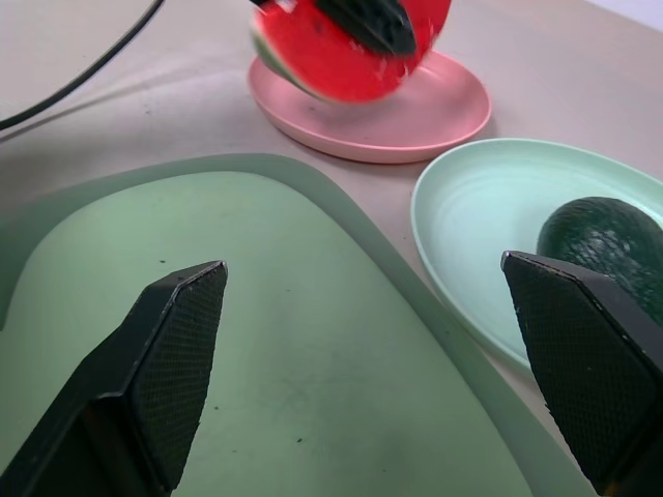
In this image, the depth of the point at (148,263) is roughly 20.4cm.
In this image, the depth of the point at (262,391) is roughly 16.7cm.
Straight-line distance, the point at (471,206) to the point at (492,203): 1.5cm.
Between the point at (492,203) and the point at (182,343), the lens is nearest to the point at (182,343).
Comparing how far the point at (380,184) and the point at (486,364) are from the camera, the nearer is the point at (486,364).
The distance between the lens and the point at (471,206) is 24.7cm.
